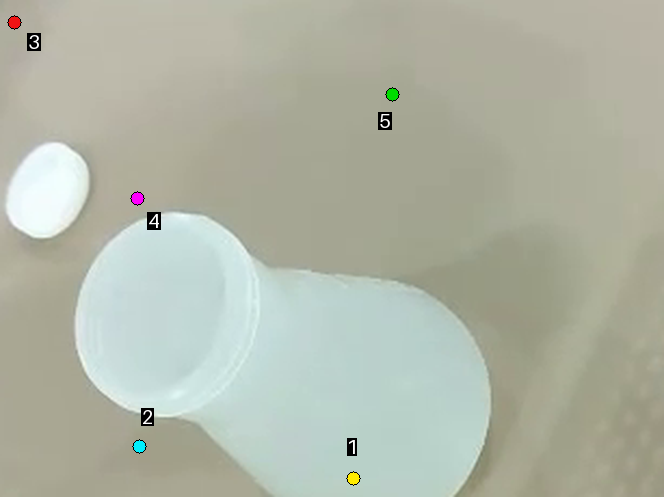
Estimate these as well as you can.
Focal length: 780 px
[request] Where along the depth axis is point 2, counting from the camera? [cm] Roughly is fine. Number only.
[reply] 36
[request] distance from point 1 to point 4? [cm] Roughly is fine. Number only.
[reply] 22
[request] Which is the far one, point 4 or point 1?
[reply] point 4
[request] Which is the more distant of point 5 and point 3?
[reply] point 3
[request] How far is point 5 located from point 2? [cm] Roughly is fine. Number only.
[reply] 21
